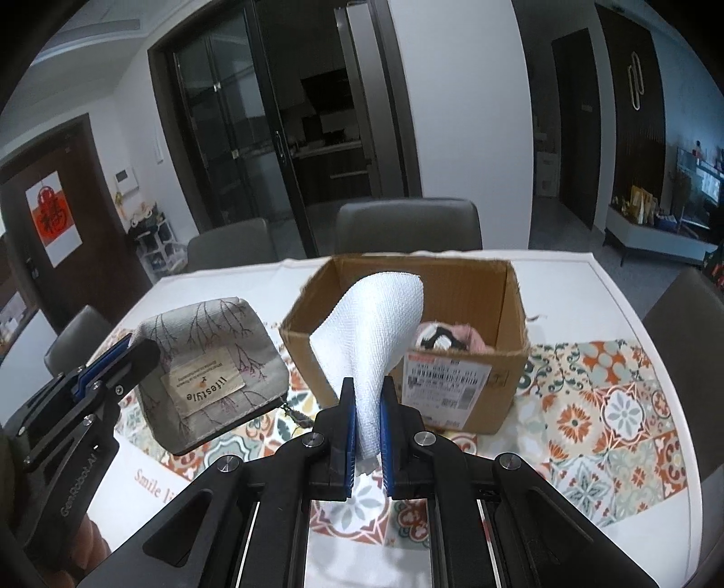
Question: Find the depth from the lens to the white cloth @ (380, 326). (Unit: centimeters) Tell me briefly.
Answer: 12.0 centimeters or so.

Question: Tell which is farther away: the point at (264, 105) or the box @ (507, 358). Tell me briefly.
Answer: It's the point at (264, 105).

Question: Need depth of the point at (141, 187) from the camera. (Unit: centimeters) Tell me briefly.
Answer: Somewhere near 150.2 centimeters.

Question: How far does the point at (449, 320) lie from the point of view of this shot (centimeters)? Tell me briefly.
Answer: That's 36.3 centimeters.

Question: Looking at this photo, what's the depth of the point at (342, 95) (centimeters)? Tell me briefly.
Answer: Somewhere near 261.6 centimeters.

